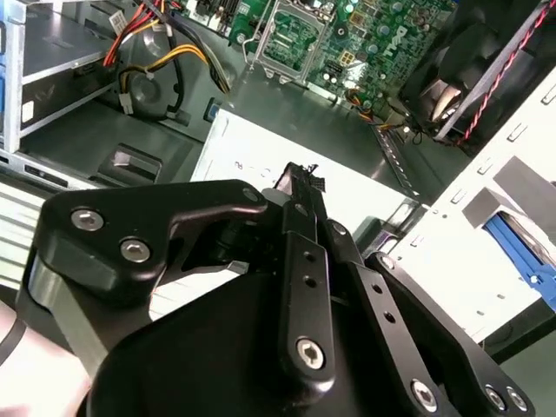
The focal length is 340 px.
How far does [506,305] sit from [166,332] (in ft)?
1.847

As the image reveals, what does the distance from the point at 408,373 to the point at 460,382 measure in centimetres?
2.6

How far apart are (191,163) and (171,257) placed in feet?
0.803

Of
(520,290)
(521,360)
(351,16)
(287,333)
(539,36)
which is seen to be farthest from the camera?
(521,360)

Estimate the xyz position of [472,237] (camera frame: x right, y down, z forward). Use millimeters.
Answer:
(244, 39, 426)

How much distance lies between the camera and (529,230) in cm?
33.8

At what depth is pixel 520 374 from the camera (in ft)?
5.560

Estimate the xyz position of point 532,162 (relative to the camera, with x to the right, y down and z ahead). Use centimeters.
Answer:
(27.0, -4.7, 36.0)

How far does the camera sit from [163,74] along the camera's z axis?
0.331 meters

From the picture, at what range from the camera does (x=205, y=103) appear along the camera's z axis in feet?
1.135

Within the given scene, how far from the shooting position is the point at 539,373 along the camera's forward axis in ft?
5.290

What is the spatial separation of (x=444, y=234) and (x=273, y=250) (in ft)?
1.260

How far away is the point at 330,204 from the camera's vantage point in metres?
0.225

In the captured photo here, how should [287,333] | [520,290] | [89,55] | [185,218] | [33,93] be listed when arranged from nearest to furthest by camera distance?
[287,333]
[185,218]
[33,93]
[89,55]
[520,290]

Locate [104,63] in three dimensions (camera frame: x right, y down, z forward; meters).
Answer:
(-0.139, -0.115, 0.275)

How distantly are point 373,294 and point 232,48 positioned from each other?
11.42 inches

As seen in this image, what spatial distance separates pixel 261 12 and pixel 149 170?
0.565ft

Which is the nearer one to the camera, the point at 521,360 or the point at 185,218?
the point at 185,218

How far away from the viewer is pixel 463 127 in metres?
0.192

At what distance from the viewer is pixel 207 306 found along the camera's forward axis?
0.074 m

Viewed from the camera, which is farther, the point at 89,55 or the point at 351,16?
the point at 351,16

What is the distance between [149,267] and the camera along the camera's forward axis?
0.070 metres

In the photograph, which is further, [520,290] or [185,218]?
[520,290]
